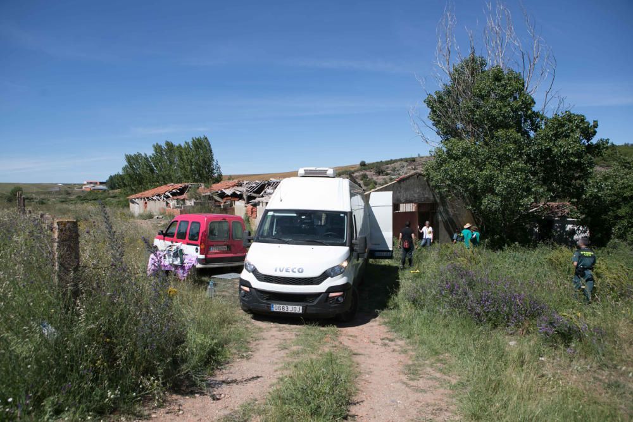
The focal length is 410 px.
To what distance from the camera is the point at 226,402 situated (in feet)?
13.9

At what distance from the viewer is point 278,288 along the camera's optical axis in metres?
7.03

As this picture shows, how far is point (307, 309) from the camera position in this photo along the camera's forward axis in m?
7.01

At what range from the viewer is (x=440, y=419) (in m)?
3.98

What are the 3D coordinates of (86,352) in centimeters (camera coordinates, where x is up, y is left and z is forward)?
(-132, 215, 382)

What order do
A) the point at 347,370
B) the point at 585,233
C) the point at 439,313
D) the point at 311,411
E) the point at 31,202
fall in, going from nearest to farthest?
the point at 311,411
the point at 347,370
the point at 439,313
the point at 585,233
the point at 31,202

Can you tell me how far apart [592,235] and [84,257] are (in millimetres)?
17053

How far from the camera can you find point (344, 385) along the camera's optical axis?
14.7ft

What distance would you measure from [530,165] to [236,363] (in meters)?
13.2

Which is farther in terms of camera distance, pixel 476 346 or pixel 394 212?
pixel 394 212

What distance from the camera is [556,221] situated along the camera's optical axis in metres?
18.0

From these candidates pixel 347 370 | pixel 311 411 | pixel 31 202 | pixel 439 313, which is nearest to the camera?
pixel 311 411

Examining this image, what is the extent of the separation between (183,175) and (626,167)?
170ft

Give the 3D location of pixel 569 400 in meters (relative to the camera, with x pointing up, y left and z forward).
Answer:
(-1.89, -2.52, 4.08)

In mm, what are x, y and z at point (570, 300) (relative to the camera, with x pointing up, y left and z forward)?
(-1567, -4450, 7176)

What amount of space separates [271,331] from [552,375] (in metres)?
4.06

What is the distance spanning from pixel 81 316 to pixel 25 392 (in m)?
0.74

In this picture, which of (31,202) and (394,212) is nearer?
(394,212)

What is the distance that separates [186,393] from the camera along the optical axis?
14.3 feet

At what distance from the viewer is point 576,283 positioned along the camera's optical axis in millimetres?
8250

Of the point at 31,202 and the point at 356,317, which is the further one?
the point at 31,202

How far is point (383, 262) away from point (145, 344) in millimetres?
11058

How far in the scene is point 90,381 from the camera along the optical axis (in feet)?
12.3
